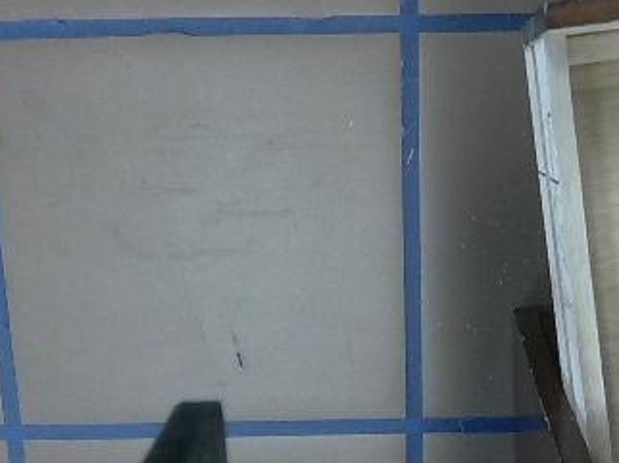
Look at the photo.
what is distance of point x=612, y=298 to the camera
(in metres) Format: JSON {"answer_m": 0.381}
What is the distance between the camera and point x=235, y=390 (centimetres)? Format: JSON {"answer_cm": 54.9}
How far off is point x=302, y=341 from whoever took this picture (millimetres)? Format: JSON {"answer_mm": 536}
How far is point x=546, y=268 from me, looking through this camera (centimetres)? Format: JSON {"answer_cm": 50.7}
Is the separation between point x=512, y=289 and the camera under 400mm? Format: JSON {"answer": false}
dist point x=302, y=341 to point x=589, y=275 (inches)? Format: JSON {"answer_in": 8.5}
